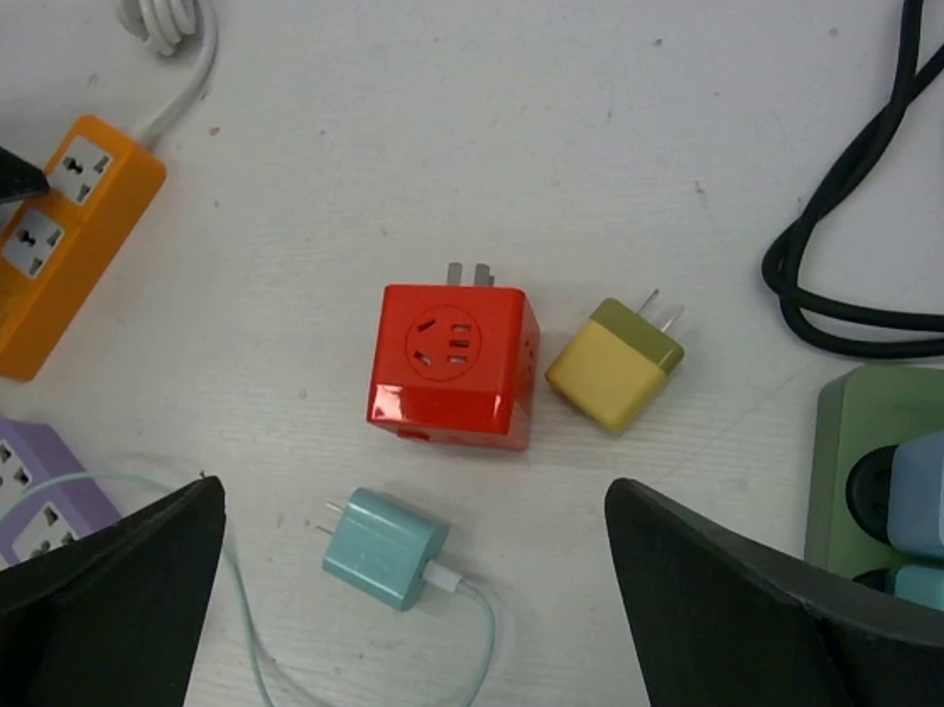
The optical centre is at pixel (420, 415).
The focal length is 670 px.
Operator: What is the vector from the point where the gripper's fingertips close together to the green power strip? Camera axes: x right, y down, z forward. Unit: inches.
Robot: 6.7, -0.8, 3.7
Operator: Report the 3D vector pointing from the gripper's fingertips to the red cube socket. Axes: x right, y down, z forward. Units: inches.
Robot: 0.6, -1.8, 4.5
